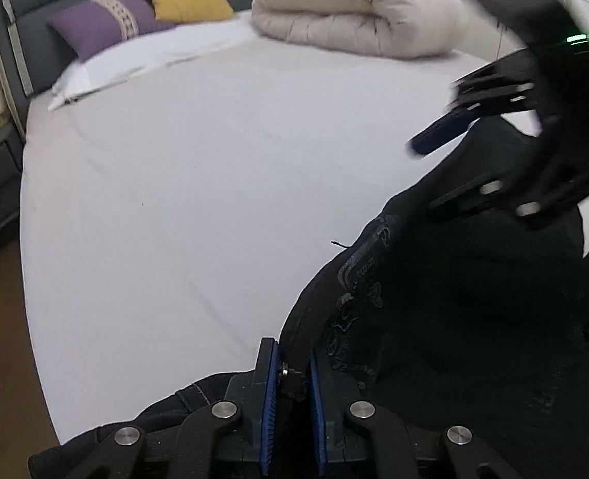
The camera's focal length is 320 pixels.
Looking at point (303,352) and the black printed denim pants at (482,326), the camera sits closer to point (303,352).
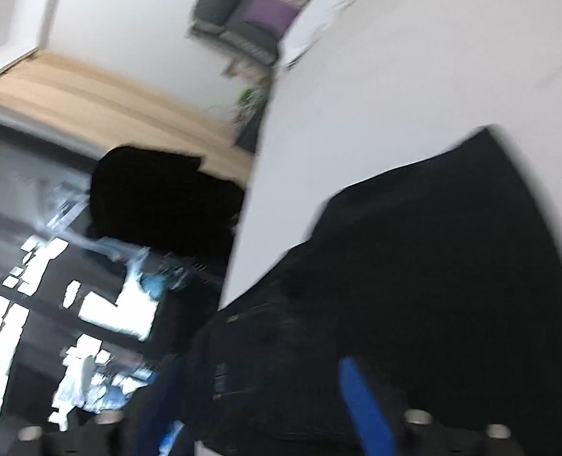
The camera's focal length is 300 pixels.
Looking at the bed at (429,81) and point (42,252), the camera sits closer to the bed at (429,81).
